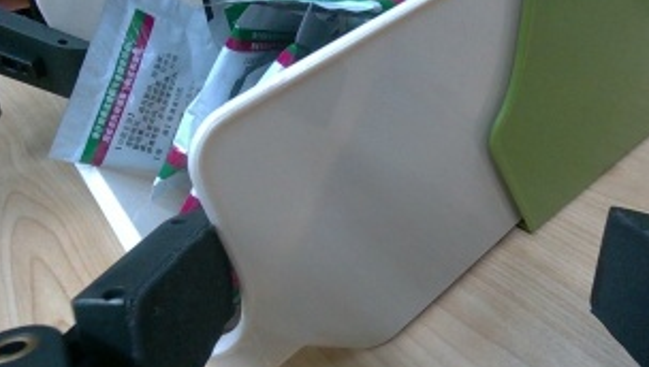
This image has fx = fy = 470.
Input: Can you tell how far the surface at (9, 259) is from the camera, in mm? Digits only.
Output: 240
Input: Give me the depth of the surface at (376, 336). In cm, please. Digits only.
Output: 15.5
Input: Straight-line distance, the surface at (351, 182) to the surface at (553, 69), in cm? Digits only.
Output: 7.6
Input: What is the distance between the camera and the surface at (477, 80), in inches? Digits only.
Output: 4.6
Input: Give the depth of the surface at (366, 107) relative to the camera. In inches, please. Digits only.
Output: 3.6
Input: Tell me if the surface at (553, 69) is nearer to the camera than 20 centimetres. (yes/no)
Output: Yes.
